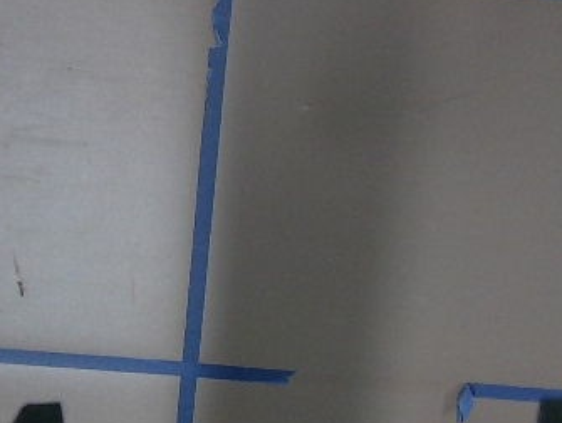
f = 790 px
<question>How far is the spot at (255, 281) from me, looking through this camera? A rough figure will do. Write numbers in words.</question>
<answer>Four hundred fifty-seven millimetres</answer>
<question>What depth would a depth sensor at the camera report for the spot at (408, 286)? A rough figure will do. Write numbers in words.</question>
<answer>Four hundred sixty-five millimetres</answer>
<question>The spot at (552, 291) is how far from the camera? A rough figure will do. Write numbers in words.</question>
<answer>Four hundred seventy-one millimetres</answer>
